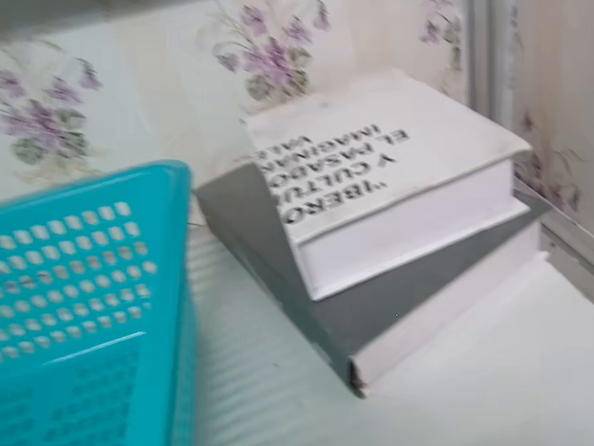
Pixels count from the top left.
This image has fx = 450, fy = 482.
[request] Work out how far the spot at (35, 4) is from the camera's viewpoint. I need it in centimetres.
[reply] 43.8 centimetres
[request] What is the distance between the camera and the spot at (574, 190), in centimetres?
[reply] 40.8 centimetres
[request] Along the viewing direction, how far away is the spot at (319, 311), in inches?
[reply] 10.4 inches
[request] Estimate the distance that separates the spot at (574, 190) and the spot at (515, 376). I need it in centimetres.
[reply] 26.2 centimetres
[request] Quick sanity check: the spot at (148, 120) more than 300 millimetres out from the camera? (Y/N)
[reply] Y
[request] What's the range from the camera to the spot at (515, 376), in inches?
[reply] 9.0 inches
